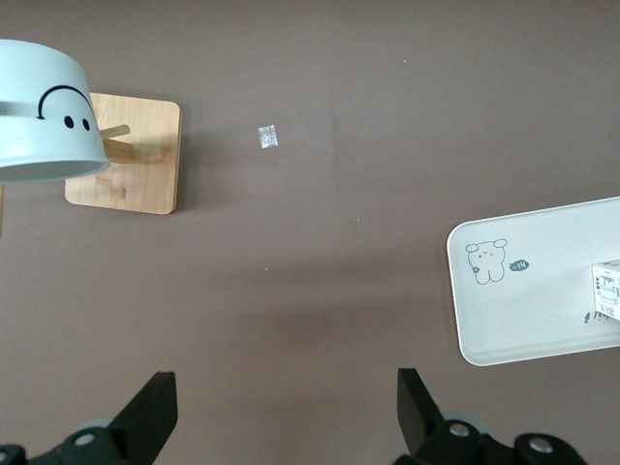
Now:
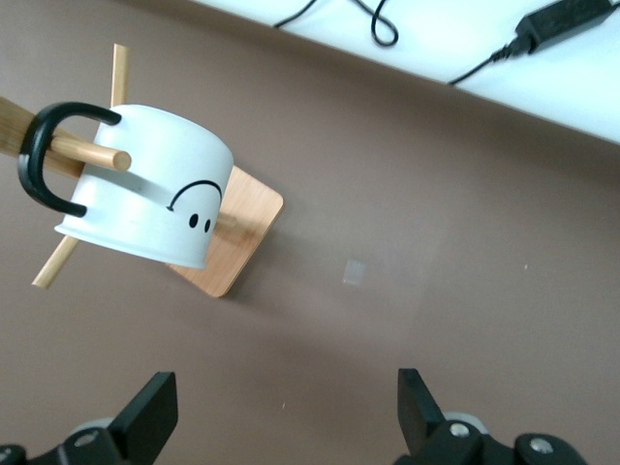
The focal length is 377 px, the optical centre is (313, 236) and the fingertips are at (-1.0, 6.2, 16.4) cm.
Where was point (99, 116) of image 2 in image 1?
out of view
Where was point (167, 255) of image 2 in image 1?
[61, 155]
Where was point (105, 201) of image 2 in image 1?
out of view
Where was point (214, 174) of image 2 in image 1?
[63, 78]
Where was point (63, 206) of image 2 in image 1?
out of view
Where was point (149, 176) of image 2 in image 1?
[6, 97]
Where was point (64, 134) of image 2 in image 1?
out of view
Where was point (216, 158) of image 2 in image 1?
[56, 63]
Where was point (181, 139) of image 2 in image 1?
[13, 57]
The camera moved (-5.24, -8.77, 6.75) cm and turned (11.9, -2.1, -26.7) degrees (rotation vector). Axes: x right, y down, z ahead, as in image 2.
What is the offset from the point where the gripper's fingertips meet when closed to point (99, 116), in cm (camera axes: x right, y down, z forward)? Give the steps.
Match in image 1: out of view, so can't triangulate
Estimated depth: about 20.7 cm
Right of the camera: about -11.9 cm
Down from the camera: about -6.7 cm
Offset = (right, down, depth) - fingertips = (-11.9, -6.7, 20.7) - (-1.0, 6.2, 16.4) = (-10.9, -12.9, 4.3) cm
Between the fingers? no
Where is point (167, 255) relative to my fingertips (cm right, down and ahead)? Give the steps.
Match in image 1: (61, 155)
Lens distortion: small
Without the rotation = (61, 155) rotated by (-11.9, 2.1, 26.7) degrees = (133, 139)
Disparity in y = 139 - 255 = -116 px
Pixels from centre = 139 - 236 = -97 px
Depth = (focal length * move down - pixels from centre * move ahead) / disparity = (377 * (-8.77) - (-97) * 6.75) / (-116) = (-3306.29 - (-654.75)) / (-116) = -2651.54 / (-116) = 22.9 cm
Right of the camera = (x - centre x) * depth / focal length = (167 - 313) * 22.9 / 377 = -8.9 cm
Down from the camera = (y - centre y) * depth / focal length = (255 - 236) * 22.9 / 377 = 1.2 cm
Offset = (right, down, depth) - fingertips = (-8.9, 1.2, 22.9) - (-1.0, 6.2, 16.4) = (-7.9, -5.0, 6.5) cm
Between the fingers? no
